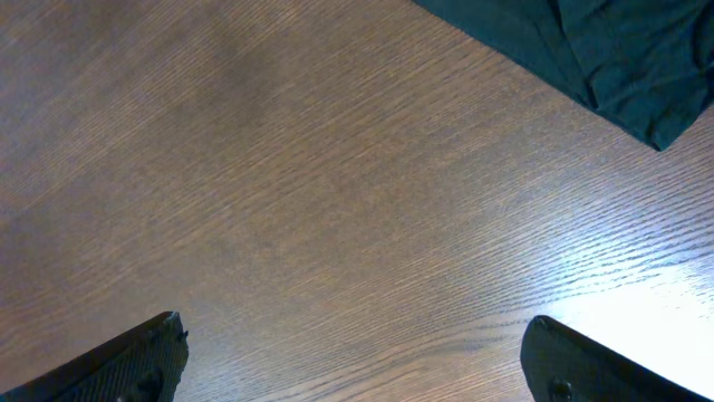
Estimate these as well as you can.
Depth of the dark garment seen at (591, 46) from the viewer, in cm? 22.6 centimeters
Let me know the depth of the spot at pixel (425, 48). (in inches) 9.7 inches
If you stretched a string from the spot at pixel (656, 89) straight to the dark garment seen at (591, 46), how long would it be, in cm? 4.8 centimeters
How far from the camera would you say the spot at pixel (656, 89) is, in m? 0.223 meters
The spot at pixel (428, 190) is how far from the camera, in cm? 26.0 centimeters
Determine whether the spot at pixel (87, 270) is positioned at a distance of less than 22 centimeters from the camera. No
